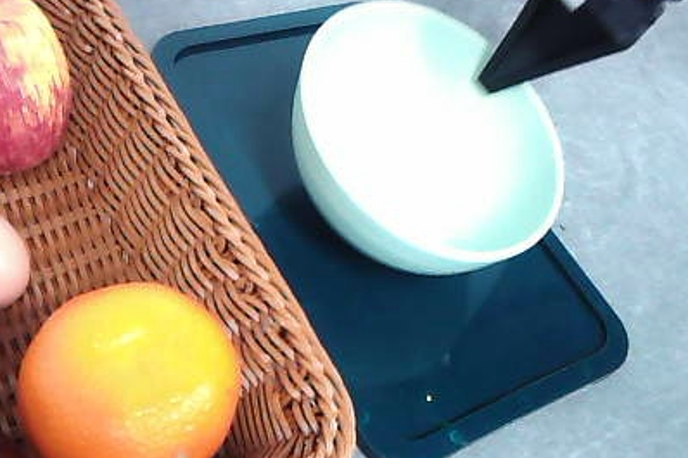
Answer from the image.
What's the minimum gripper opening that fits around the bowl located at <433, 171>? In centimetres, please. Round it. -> 14 centimetres
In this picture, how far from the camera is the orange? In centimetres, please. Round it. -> 26 centimetres
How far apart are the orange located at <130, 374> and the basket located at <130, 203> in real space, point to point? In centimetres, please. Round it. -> 11 centimetres
